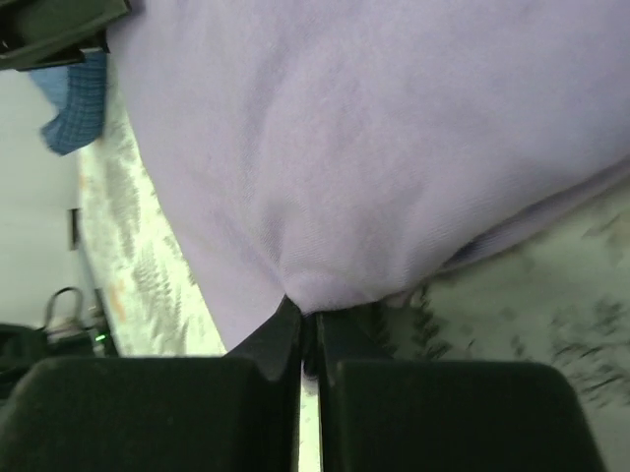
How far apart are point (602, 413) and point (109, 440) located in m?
0.101

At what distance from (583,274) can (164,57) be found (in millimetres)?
199

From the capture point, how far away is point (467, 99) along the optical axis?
0.291 ft

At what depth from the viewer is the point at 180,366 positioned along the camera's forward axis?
0.034m

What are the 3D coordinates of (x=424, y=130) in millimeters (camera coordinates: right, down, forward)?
(27, -27, 96)

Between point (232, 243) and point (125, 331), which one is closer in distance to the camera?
point (232, 243)

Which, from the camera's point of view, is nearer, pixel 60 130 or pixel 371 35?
pixel 371 35

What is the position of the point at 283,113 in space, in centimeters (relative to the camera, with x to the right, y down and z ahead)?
(-1.1, -4.3, 13.0)

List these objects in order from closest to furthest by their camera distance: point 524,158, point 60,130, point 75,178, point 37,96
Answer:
point 524,158 < point 60,130 < point 37,96 < point 75,178

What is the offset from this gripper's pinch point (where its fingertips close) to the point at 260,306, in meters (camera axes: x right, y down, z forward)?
(-0.023, 0.010, 0.020)

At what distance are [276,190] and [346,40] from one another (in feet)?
0.169

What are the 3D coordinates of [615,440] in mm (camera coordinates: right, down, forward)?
(66, 44, 85)

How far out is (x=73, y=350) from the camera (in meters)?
0.514

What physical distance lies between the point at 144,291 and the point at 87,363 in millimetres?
377

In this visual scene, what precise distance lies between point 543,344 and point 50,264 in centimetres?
87.5

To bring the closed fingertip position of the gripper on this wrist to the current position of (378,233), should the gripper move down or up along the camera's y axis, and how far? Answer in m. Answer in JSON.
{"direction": "up", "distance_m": 0.021}

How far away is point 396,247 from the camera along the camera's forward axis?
10.4cm

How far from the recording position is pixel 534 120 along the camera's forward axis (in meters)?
0.079

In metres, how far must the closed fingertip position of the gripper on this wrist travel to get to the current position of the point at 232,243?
0.047

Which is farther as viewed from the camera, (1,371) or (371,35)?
(1,371)

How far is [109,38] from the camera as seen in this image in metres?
0.232

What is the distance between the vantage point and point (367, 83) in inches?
4.24

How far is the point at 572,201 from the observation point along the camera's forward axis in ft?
0.279

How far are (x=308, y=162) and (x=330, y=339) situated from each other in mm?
58

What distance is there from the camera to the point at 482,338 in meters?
0.106

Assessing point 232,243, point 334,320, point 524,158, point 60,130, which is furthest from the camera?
point 60,130

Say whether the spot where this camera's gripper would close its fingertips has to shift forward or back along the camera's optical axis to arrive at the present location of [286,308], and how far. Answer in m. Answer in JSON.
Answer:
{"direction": "back", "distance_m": 0.035}
